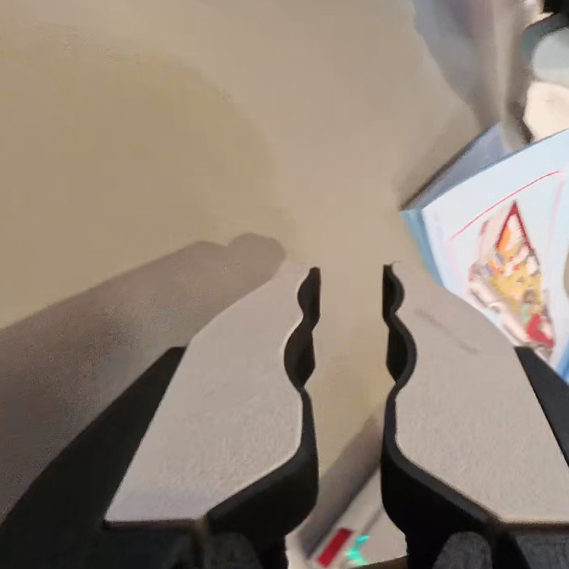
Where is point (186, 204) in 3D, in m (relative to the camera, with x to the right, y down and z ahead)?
(-0.033, -0.028, 0.169)

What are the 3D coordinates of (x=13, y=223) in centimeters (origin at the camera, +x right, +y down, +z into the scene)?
(-7.3, -1.7, 14.1)

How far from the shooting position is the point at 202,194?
17.3 cm

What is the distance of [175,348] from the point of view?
99 mm

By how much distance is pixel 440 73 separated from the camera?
0.871 ft

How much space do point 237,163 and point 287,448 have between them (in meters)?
0.132

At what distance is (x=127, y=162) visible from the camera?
6.27 inches

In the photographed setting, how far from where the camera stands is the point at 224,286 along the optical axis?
17.4cm

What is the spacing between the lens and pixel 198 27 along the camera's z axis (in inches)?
7.05

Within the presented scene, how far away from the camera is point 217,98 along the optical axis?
0.593 ft

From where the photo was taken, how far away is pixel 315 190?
7.99 inches

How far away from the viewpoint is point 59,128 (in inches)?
5.90

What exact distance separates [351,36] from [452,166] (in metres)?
0.090

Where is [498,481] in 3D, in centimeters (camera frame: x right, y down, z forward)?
(3.2, 2.9, 6.3)
